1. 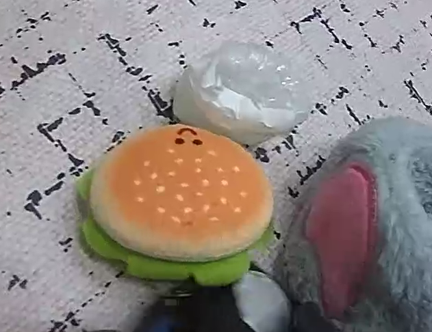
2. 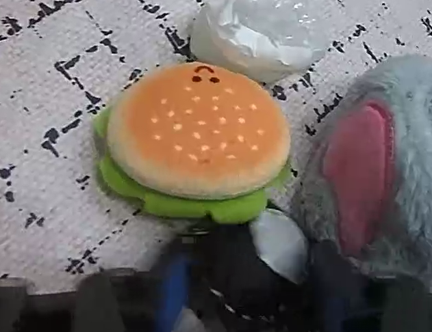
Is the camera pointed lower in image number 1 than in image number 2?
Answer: no
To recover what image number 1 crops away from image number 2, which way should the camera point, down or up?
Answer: down
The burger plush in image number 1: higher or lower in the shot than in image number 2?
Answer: lower
